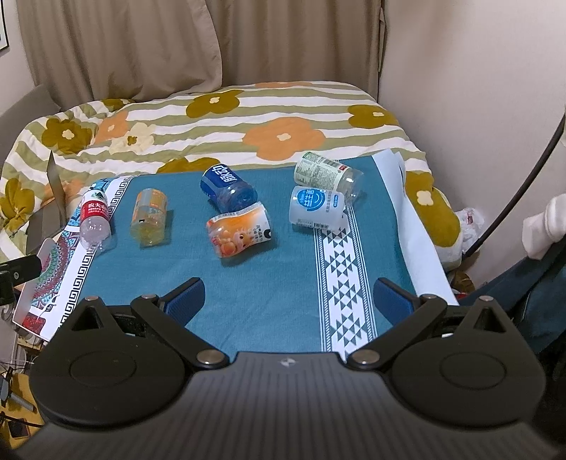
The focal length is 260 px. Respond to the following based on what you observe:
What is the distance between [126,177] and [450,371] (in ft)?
2.165

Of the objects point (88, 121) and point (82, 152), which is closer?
point (82, 152)

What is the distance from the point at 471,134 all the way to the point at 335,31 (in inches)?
37.47

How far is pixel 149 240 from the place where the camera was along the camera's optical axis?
0.386m

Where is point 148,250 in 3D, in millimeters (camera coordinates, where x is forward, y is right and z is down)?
(394, -230, 49)

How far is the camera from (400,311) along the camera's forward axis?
0.101 metres

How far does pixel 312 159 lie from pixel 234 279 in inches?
9.07

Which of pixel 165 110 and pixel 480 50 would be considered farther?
pixel 165 110

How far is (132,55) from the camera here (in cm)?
114.0

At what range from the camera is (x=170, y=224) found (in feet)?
1.406

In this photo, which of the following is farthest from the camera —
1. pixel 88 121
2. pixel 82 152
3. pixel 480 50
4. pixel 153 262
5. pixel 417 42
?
pixel 88 121

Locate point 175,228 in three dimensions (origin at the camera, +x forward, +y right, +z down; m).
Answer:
(0.422, -0.190, 0.013)

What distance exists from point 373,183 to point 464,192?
54.2cm

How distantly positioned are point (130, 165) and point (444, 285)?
1.051 meters

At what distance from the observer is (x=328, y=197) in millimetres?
373

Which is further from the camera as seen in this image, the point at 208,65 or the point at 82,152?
the point at 208,65

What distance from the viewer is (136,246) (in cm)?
40.0

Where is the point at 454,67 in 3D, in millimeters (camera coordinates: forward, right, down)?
(662, 580, -533)

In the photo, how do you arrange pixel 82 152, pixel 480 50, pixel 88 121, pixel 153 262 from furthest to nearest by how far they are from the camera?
1. pixel 88 121
2. pixel 82 152
3. pixel 480 50
4. pixel 153 262

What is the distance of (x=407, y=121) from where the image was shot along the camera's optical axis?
1.073 meters

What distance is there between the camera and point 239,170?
0.522m

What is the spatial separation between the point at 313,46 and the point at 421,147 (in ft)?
2.651

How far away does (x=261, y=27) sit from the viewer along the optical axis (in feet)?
3.703
